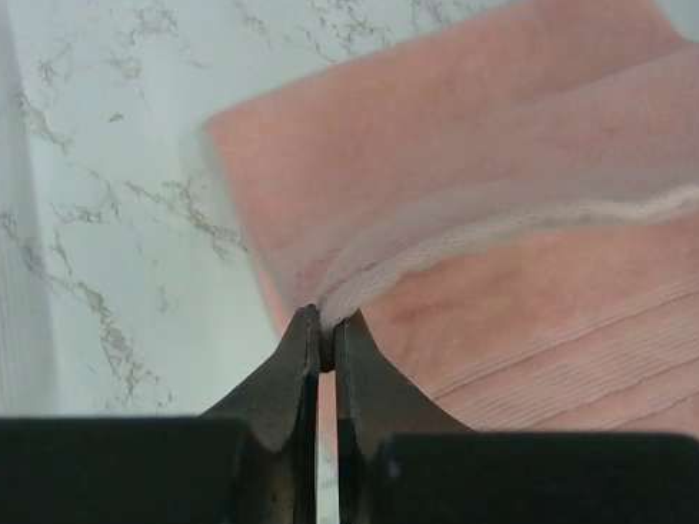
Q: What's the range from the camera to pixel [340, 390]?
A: 93 mm or so.
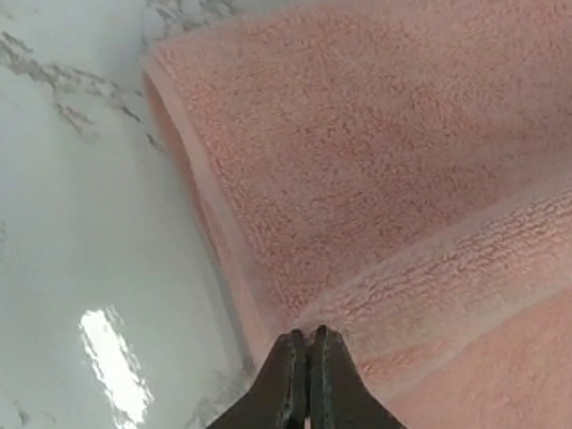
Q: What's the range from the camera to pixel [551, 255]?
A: 162 mm or so.
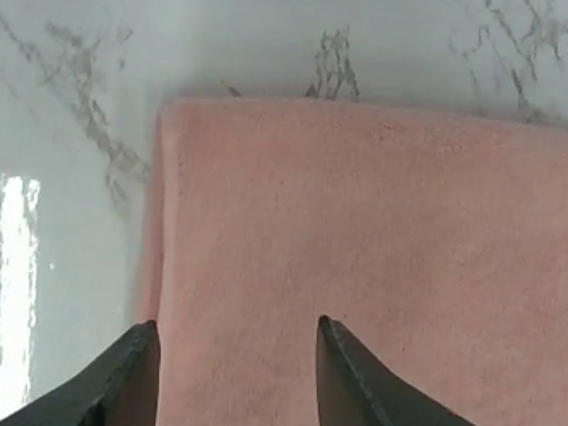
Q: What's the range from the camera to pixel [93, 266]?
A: 276 mm or so.
